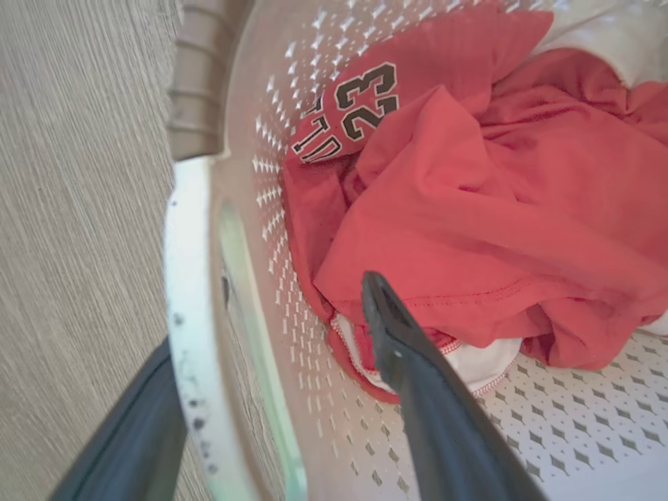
Q: Is the spot at (26,236) or the spot at (505,228) the nearer one?
(A) the spot at (26,236)
(B) the spot at (505,228)
A: B
Q: Range to the spot at (510,73)?
(A) 31.2 centimeters
(B) 18.0 centimeters
A: B
Q: how about the spot at (599,478), is it farther than 9.2 centimeters from the camera
(A) Yes
(B) No
A: A
Q: Let me know the depth of the spot at (7,325).
(A) 8.1 centimeters
(B) 36.3 centimeters
(C) 22.0 centimeters
(D) 13.3 centimeters
A: C
Q: Tell me how far into the scene the spot at (271,188) sits, measured from the camera.
(A) 15.0 centimeters
(B) 10.5 centimeters
(C) 21.4 centimeters
(D) 30.6 centimeters
A: A
